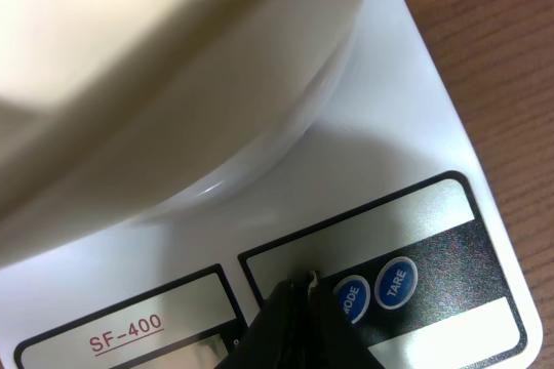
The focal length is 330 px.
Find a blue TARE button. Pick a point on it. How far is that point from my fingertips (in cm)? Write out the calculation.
Where the fingertips would meet: at (304, 303), depth ≈ 9.5 cm
Blue TARE button: at (396, 283), depth ≈ 9.4 cm
Ahead = object depth − fingertip depth = 9.4 − 9.5 = -0.1 cm
Right of the fingertips ≈ 2.6 cm
Down from the fingertips ≈ -0.6 cm
Total distance = √(ahead² + right² + down²) = √((-0.1)² + 2.6² + (-0.6)²) = 2.7 cm
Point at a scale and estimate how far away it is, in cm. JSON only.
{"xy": [370, 210], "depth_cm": 9.4}
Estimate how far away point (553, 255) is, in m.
0.107
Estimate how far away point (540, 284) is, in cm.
10.7
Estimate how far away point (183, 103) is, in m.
0.096
